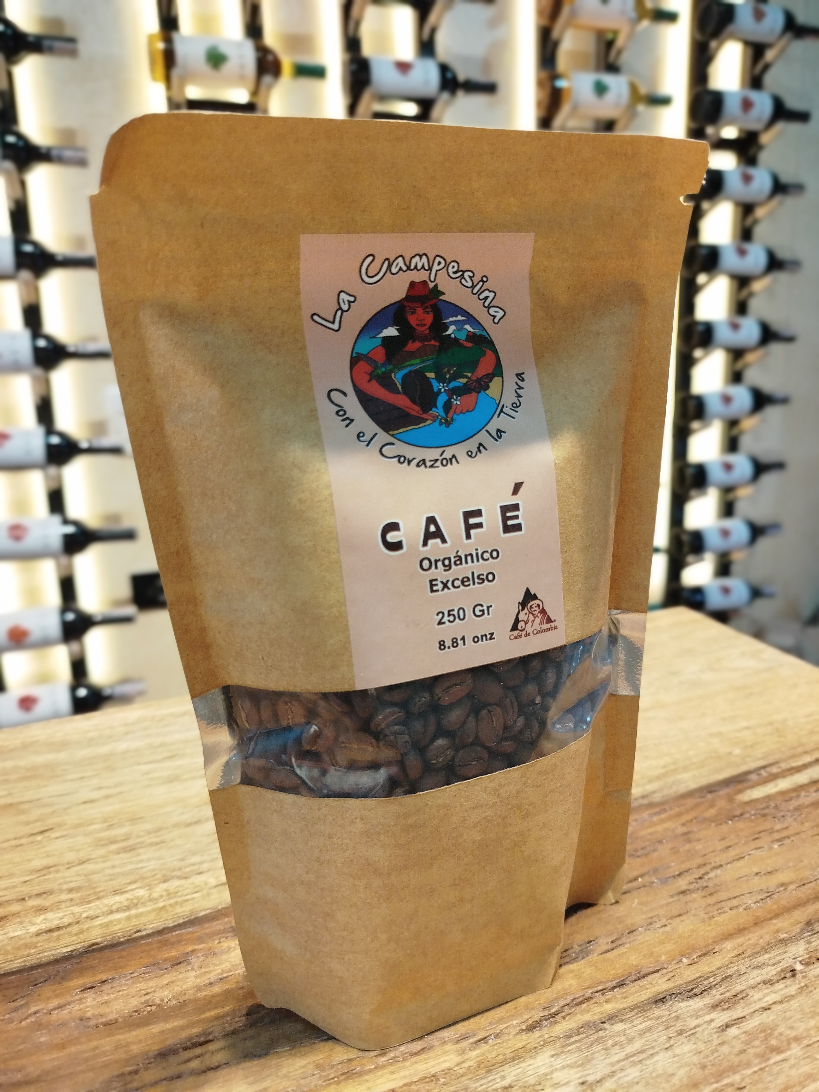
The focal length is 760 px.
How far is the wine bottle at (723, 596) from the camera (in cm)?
196.5
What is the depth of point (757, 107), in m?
1.681
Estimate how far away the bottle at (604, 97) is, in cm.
159.4
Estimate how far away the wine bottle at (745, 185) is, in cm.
175.2
